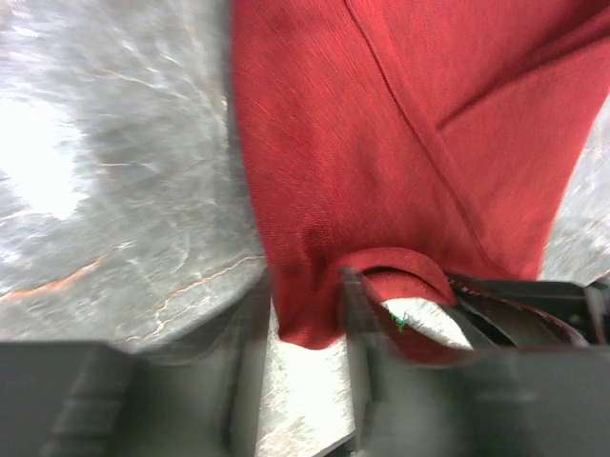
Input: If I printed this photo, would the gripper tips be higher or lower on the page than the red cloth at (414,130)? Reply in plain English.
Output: In the photo, the gripper tips appear lower than the red cloth at (414,130).
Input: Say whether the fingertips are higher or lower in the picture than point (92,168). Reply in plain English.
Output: The fingertips are lower in the picture.
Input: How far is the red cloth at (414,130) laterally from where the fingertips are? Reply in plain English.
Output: Compared with the fingertips, the red cloth sits off to the side by 0.056 meters to the right.
